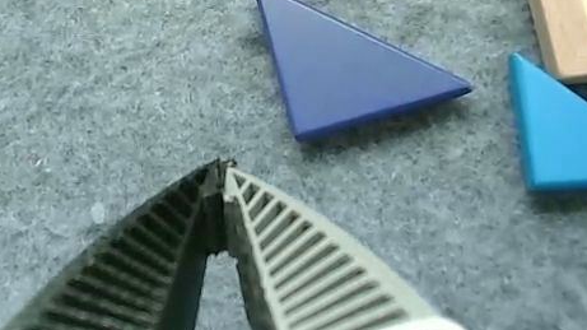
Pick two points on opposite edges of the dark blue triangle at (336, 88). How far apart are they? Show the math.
Real size ≈ 3.1 cm
Edges: (314, 136), (364, 32)
Size in the image = √((364 - 314)² + (136 - 32)²) = 115 px
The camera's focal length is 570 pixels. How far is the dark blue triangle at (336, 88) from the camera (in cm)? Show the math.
Distance = focal length · real size / size in the image = 570 · 3.1 / 115 = 15.4 cm
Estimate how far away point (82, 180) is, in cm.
16.8
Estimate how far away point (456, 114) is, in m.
0.15
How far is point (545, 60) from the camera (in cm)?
14.7
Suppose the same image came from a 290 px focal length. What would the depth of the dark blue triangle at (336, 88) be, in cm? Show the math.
Distance = focal length · real size / size in the image = 290 · 3.1 / 115 = 7.8 cm
